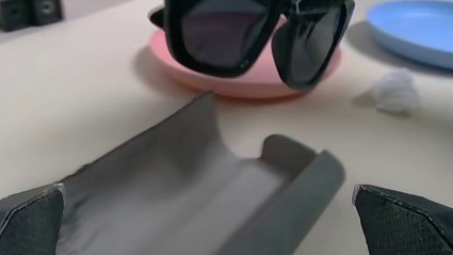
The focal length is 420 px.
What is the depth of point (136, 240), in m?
0.228
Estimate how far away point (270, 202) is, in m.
0.257
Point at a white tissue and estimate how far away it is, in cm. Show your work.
Location: (395, 95)
Endpoints: (388, 73), (401, 113)
Apparent size = √((401 − 388)² + (113 − 73)²) = 42 px
Actual size ≈ 3.7 cm
Distance from the camera = focal length × actual size / apparent size = 420 × 3.7 / 42 = 37.0 cm
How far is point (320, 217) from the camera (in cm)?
24.7
